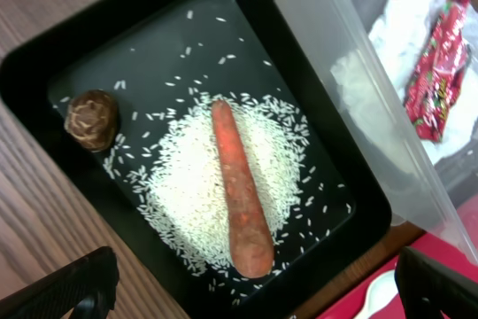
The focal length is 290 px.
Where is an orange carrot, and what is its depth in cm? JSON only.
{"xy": [251, 246], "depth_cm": 22.6}
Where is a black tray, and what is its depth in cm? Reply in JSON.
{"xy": [42, 72], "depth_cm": 20.0}
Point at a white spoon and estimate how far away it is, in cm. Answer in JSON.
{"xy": [383, 291], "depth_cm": 29.6}
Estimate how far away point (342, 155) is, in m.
0.257
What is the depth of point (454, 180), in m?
0.304
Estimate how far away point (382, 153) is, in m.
0.220
